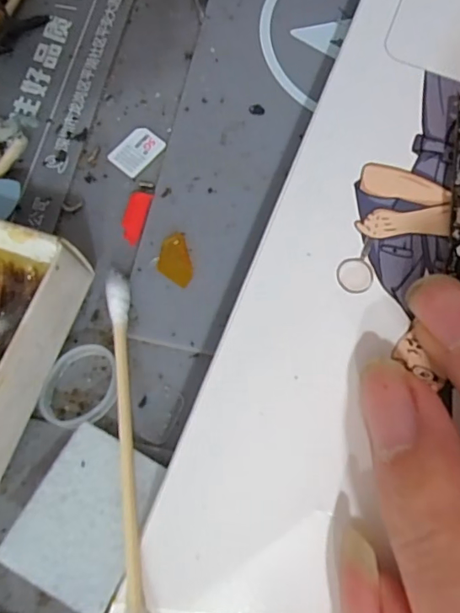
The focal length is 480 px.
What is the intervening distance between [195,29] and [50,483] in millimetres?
115

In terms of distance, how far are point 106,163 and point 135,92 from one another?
22mm

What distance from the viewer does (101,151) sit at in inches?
4.52

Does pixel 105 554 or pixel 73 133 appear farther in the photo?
pixel 73 133

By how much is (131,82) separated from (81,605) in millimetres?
115

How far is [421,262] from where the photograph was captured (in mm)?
102

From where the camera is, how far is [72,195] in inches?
4.39

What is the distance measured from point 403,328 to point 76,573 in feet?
0.248

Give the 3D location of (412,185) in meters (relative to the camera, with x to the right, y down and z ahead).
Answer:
(0.041, -0.027, 0.106)

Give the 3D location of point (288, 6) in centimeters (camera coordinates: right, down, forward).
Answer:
(1.6, -8.3, 12.6)

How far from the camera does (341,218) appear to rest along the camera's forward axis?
0.339ft

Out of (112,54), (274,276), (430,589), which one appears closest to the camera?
(430,589)

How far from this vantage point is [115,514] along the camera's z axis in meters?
0.090

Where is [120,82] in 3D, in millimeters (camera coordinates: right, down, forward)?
(-29, -59, 120)

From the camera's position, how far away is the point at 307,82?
120 mm

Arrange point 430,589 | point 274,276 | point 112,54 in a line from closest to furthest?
1. point 430,589
2. point 274,276
3. point 112,54

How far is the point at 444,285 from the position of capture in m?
0.092

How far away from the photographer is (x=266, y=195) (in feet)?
0.367

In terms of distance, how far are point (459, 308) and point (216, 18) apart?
0.098 m

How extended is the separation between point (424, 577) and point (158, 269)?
0.073m

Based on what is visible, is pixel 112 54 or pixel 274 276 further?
pixel 112 54

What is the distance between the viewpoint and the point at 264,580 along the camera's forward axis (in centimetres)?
8.7

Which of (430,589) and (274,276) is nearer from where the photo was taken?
(430,589)
